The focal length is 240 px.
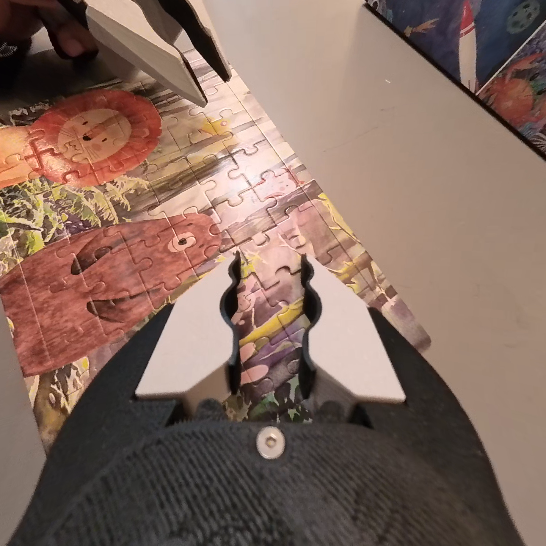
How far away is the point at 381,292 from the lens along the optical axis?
0.16 m

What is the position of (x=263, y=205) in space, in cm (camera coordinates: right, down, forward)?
(-0.7, -4.8, 17.2)

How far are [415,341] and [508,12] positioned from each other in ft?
0.81

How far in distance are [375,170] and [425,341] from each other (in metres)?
0.13

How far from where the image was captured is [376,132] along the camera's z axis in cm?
19.6

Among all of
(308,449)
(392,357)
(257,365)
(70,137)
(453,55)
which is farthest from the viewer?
(453,55)

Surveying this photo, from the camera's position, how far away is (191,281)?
153 mm

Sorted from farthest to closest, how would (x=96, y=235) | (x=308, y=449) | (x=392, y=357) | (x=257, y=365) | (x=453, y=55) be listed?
1. (x=453, y=55)
2. (x=96, y=235)
3. (x=257, y=365)
4. (x=392, y=357)
5. (x=308, y=449)

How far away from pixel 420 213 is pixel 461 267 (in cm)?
4.6

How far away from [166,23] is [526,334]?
308 millimetres

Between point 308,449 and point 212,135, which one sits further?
point 212,135

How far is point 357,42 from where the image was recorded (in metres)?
0.23

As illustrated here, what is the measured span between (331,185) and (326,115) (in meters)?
0.07

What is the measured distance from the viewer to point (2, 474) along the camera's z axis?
0.12 meters

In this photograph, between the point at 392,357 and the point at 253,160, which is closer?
the point at 392,357

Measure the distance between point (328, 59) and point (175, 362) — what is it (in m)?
0.28

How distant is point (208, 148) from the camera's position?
0.18 m

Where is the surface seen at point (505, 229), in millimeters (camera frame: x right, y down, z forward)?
(166, -31, 173)

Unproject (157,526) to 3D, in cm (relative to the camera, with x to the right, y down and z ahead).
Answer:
(-1.9, 4.2, 3.9)

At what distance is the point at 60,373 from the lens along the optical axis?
0.442ft

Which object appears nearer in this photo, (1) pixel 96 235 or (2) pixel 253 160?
(1) pixel 96 235

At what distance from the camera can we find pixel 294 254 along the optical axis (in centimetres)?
16.2

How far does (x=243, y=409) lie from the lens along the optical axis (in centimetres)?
13.2
